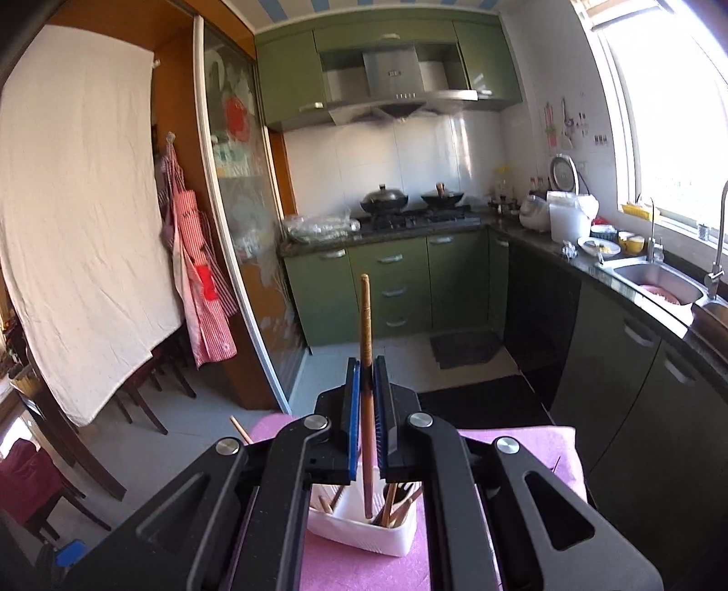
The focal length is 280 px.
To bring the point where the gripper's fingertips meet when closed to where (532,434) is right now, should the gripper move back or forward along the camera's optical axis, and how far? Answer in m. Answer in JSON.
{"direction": "forward", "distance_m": 0.243}

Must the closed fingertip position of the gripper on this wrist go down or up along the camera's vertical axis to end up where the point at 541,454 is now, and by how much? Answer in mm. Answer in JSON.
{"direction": "down", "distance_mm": 211}

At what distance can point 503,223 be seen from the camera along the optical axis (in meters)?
1.458

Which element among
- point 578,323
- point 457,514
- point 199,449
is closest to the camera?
point 457,514

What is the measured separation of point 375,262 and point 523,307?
2.929 feet

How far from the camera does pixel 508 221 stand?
1482 millimetres

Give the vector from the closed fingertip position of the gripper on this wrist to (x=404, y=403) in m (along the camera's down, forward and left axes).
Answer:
(0.000, -0.037, -0.014)

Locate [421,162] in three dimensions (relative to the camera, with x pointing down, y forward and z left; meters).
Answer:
(-1.046, 1.912, -0.449)

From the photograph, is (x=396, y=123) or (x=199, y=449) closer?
(x=199, y=449)

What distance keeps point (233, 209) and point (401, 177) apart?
51.02 inches

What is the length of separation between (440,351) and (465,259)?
61.9 cm

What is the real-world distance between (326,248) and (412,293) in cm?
60.5

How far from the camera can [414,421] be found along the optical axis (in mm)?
78

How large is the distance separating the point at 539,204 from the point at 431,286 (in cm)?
85.0

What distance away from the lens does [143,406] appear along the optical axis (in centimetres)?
124.7

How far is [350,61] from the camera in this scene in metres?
1.463

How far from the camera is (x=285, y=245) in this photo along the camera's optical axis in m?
1.690

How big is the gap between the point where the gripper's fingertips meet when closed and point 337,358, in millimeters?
1826

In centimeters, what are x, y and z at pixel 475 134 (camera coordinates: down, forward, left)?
(-131.1, 181.3, -89.9)

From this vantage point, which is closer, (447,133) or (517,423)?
(517,423)

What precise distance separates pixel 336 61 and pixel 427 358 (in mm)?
2172

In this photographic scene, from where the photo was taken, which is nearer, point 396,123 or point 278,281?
point 278,281

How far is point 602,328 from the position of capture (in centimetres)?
65.4

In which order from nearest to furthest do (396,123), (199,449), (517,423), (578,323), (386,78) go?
(578,323)
(517,423)
(199,449)
(386,78)
(396,123)

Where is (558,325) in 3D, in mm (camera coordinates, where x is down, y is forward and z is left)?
(103, 939, -803)

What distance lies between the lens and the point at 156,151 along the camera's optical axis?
915 millimetres

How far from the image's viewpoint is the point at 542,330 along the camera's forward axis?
3.564 ft
